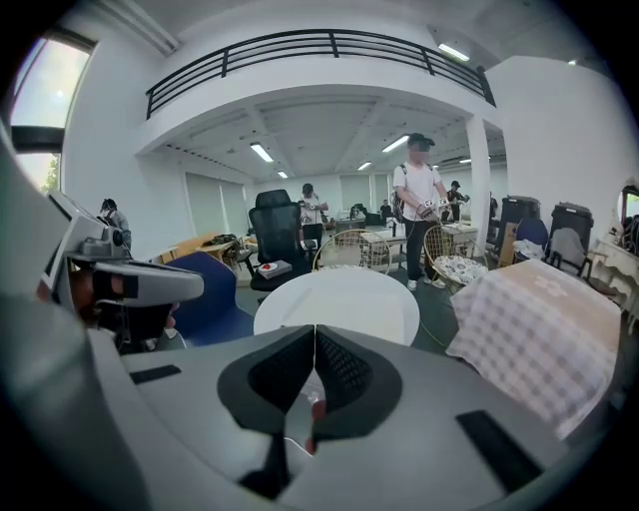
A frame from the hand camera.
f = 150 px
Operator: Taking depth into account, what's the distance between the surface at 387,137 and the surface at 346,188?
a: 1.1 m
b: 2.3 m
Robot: b
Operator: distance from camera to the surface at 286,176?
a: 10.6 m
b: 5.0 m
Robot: b
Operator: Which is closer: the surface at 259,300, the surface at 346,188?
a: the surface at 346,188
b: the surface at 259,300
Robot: b
